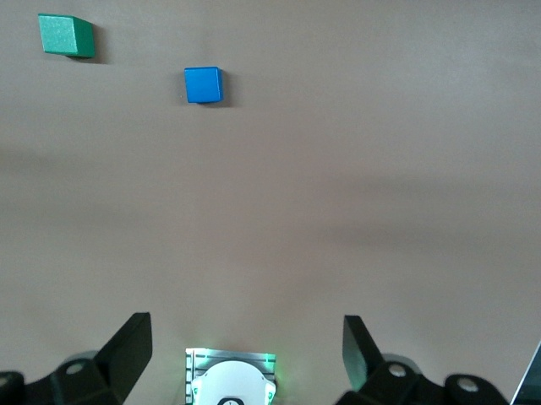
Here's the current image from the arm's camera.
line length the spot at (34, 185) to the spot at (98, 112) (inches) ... 7
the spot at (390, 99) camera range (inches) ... 21
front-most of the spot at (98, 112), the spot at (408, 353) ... spot at (98, 112)
